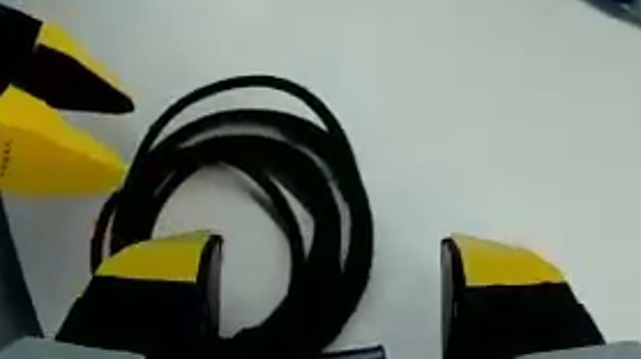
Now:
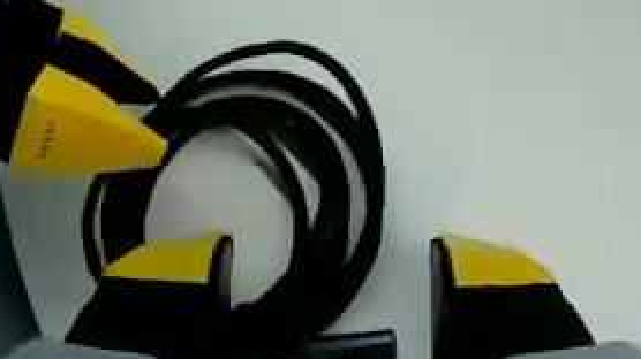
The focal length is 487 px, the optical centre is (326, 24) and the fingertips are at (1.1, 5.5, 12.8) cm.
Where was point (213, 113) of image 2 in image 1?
[209, 151]
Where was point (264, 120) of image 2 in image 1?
[260, 159]
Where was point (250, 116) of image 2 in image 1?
[247, 154]
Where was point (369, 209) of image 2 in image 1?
[360, 240]
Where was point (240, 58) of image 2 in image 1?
[224, 91]
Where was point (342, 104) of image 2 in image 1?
[327, 139]
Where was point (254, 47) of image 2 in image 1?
[237, 79]
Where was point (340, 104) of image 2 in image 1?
[325, 140]
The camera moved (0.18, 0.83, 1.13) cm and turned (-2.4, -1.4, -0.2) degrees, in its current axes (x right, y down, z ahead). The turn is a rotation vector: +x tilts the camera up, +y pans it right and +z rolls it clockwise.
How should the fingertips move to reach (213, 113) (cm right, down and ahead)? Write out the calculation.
Match in image 1: (209, 151)
Lens distortion: too large to triangulate
Estimated depth ≈ 17.0 cm
Right of the camera ≈ -4.1 cm
Down from the camera ≈ 3.2 cm
Offset = (right, down, depth) - fingertips = (-4.1, 3.2, 17.0) - (1.1, 5.5, 12.8) = (-5.2, -2.3, 4.2) cm
If I closed now, would that point be between the fingertips? no
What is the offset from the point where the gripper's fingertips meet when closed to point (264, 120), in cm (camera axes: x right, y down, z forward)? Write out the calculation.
Match in image 1: (260, 159)
Lens distortion: too large to triangulate
Estimated depth ≈ 16.5 cm
Right of the camera = (x - centre x) × depth / focal length = (264 - 326) × 16.5 / 487 = -2.1 cm
Down from the camera = (y - centre y) × depth / focal length = (120 - 24) × 16.5 / 487 = 3.3 cm
Offset = (right, down, depth) - fingertips = (-2.1, 3.3, 16.5) - (1.1, 5.5, 12.8) = (-3.2, -2.2, 3.7) cm
If I closed now, would that point be between the fingertips? no
